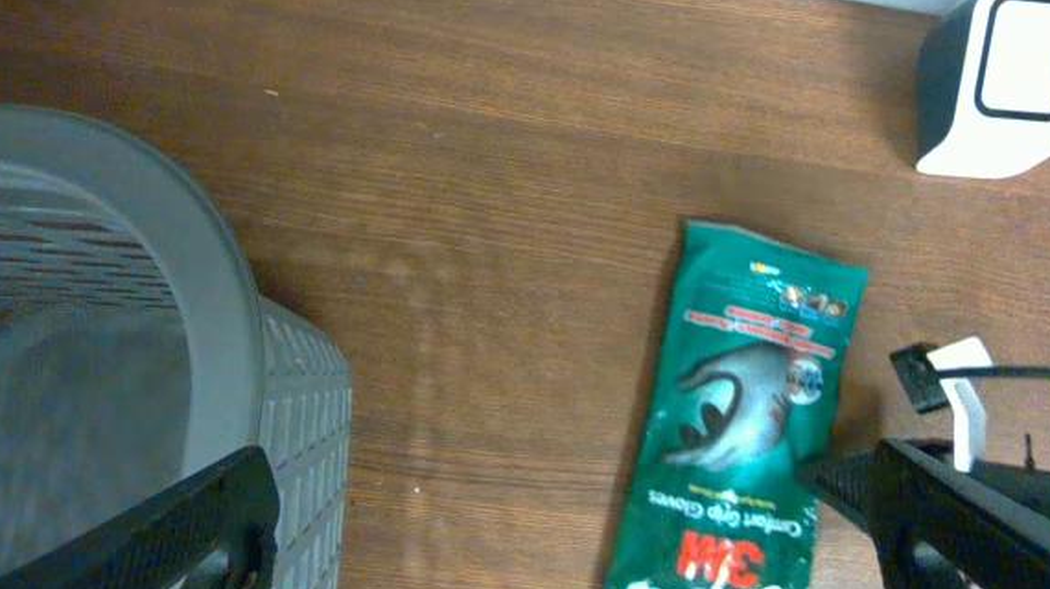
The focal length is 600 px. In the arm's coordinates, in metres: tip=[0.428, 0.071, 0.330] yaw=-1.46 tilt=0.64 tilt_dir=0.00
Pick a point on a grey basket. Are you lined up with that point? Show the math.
Grey basket: pixel (153, 369)
Spot straight below the gripper: (531, 398)
Offset right in the picture ≈ -0.253 m
Offset up in the picture ≈ 0.017 m
Picture right, in the arm's axes = (cos(yaw), sin(yaw)) = (cos(-1.46), sin(-1.46)) = (0.111, -0.994)
Picture up, in the arm's axes = (-sin(yaw), cos(yaw)) = (0.994, 0.111)
Move = offset right × picture right + offset up × picture up = -0.253 × (0.111, -0.994) + 0.017 × (0.994, 0.111) = (-0.011, 0.253) m
Target = tip + move = (0.428, 0.071) + (-0.011, 0.253) = (0.417, 0.324) m
Distance to move = √((-0.011)² + 0.253²) = 0.253 m
Lined up (within 0.02 m)? 0.253 ≥ 0.02, so no
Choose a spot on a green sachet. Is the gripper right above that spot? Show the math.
Green sachet: pixel (717, 532)
Spot straight below the gripper: (531, 398)
Offset right in the picture ≈ 0.131 m
Offset up in the picture ≈ -0.090 m
Picture right, in the arm's axes = (cos(yaw), sin(yaw)) = (cos(-1.46), sin(-1.46)) = (0.111, -0.994)
Picture up, in the arm's axes = (-sin(yaw), cos(yaw)) = (0.994, 0.111)
Move = offset right × picture right + offset up × picture up = 0.131 × (0.111, -0.994) + (-0.090) × (0.994, 0.111) = (-0.075, -0.140) m
Target = tip + move = (0.428, 0.071) + (-0.075, -0.140) = (0.353, -0.069) m
Distance to move = √((-0.075)² + (-0.140)²) = 0.159 m
Lined up (within 0.02 m)? 0.159 ≥ 0.02, so no
